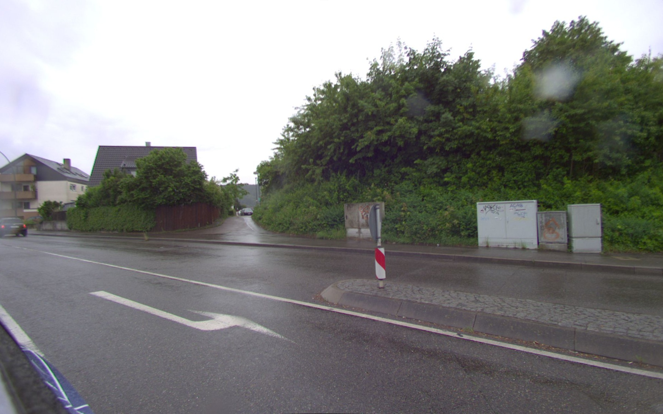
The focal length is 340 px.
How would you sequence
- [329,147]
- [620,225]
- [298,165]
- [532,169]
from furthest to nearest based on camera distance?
1. [298,165]
2. [329,147]
3. [532,169]
4. [620,225]

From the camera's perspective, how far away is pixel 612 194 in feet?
40.1

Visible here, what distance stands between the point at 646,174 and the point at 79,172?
8537 cm

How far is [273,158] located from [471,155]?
20723 mm

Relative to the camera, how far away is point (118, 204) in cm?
2411

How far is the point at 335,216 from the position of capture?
53.0 feet

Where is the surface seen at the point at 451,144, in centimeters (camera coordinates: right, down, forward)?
(545, -259, 1502)

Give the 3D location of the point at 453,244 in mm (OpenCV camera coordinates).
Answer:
(4632, 1361, 12596)

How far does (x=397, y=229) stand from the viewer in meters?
14.0

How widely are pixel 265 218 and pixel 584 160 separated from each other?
16.2 metres

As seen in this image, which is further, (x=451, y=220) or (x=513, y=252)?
(x=451, y=220)

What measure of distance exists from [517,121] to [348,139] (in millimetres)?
7327

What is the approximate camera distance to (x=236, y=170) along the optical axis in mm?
47441

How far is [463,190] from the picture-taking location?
14.6m

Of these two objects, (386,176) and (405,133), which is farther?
(386,176)

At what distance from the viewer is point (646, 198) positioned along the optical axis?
38.4 ft

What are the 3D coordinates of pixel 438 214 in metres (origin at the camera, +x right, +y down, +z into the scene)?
(4.52, 0.35, 13.97)

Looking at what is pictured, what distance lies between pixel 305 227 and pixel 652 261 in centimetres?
1254

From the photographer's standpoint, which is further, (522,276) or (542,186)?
(542,186)

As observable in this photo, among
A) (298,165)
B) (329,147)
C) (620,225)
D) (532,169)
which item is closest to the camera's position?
(620,225)

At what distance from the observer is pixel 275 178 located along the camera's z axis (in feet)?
104

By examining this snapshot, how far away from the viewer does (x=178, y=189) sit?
22.4 metres

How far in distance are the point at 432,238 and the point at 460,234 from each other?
102 cm
